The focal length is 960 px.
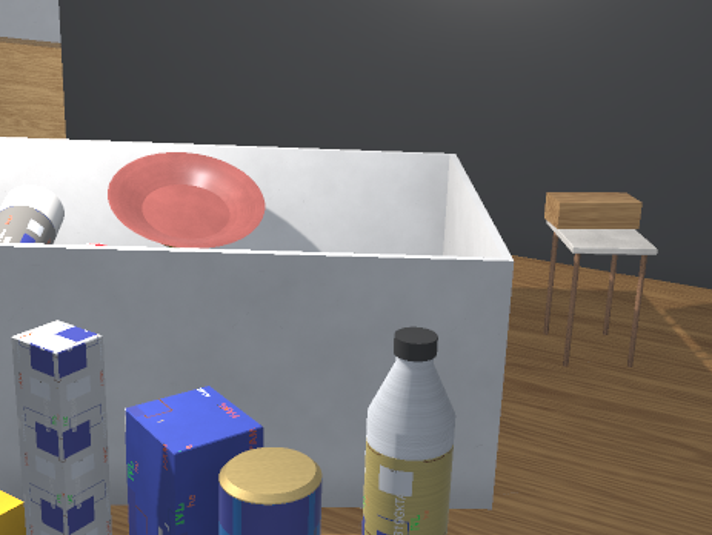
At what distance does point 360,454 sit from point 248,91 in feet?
3.115

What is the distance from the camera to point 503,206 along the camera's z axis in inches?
57.50

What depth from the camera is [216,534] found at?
672mm

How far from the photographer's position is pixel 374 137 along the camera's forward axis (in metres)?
1.524

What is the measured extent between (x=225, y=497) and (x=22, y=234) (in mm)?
421

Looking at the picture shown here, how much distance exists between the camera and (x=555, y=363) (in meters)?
1.093

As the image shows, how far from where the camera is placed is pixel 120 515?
0.783 metres

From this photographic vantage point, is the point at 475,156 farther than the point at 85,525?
Yes

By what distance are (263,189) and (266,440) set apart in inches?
16.08

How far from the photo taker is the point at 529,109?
1.401 metres

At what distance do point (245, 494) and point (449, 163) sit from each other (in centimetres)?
59.6

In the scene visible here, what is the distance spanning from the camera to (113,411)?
30.34 inches

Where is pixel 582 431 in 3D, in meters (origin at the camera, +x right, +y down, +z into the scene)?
(0.223, 0.162, 0.940)

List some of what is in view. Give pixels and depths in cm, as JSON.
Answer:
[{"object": "box", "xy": [182, 489], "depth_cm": 64.4}, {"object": "plate", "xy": [186, 200], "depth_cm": 102.9}, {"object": "block", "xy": [592, 211], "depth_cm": 109.1}]

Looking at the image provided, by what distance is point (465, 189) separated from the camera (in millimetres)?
966

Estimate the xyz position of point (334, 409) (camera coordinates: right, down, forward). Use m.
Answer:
(-0.017, 0.114, 0.773)
